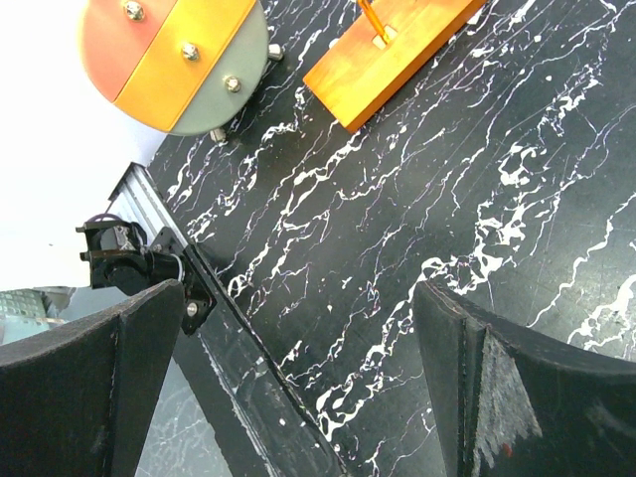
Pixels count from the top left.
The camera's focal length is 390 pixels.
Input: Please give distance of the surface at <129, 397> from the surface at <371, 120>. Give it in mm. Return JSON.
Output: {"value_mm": 430}
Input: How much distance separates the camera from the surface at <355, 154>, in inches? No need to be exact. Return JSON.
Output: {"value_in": 19}
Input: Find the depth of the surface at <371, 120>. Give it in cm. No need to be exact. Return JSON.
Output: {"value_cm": 47}
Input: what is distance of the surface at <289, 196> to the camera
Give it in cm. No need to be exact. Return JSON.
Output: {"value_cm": 52}
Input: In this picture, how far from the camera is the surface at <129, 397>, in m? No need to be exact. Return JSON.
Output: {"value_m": 0.10}
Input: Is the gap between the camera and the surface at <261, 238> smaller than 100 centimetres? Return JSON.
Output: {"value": true}
